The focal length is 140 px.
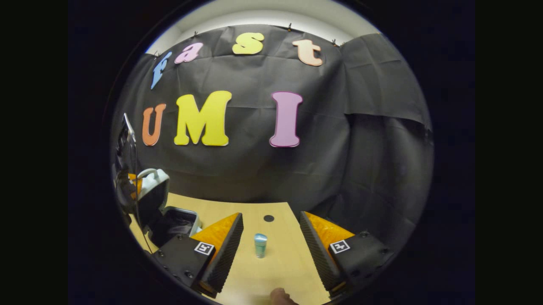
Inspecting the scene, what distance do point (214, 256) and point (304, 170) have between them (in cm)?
76.5

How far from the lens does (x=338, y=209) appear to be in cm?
86.7

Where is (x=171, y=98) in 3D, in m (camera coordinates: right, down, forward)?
(-0.577, -0.440, 0.560)

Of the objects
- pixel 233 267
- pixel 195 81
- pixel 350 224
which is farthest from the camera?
pixel 350 224

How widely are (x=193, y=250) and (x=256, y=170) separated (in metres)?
0.680

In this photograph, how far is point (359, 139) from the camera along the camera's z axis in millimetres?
721

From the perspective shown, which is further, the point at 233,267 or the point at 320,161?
the point at 320,161

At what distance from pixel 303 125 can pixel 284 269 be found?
770mm

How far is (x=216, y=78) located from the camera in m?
0.569

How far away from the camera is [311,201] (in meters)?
0.869

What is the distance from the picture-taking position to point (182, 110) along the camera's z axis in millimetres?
592

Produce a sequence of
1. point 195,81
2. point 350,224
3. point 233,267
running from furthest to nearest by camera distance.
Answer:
point 350,224
point 195,81
point 233,267

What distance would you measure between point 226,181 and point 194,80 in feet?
2.305

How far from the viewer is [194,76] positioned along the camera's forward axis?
55.0 cm

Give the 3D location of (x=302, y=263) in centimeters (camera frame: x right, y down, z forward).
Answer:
(12.3, 42.8, 39.5)

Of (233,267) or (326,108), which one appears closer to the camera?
(233,267)

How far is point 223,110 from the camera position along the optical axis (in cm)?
62.9

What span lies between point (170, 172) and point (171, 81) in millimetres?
645

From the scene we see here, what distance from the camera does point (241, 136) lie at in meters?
0.675

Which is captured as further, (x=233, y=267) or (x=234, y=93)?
(x=234, y=93)

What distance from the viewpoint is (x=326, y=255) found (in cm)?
6.5

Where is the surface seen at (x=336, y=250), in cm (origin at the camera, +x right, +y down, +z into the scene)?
(4.1, 6.1, 6.3)

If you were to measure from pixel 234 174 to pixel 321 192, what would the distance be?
564 millimetres
